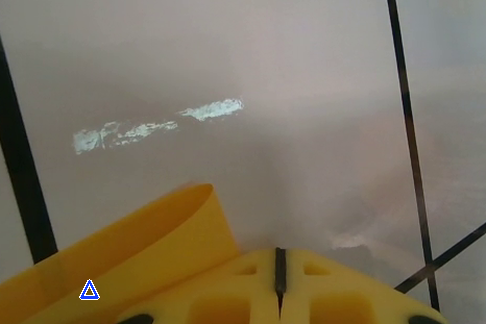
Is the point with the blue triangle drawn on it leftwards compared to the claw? yes
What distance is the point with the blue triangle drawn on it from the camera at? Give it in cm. 7 cm
